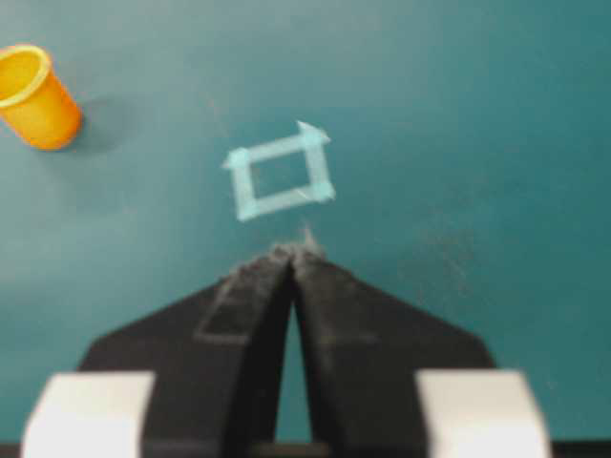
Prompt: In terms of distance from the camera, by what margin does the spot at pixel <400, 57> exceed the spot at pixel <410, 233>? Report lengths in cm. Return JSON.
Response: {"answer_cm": 7.7}

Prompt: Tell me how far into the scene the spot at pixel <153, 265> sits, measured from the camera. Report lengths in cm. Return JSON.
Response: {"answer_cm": 41.7}

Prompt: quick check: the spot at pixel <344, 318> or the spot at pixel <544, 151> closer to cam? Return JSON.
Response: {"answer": "spot at pixel <344, 318>"}

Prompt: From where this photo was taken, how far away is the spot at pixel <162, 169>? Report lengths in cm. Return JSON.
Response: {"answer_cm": 45.8}

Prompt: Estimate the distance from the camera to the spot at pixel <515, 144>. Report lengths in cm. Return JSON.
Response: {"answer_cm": 40.9}

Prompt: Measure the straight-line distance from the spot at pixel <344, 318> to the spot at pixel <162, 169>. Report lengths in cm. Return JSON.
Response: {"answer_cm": 38.0}

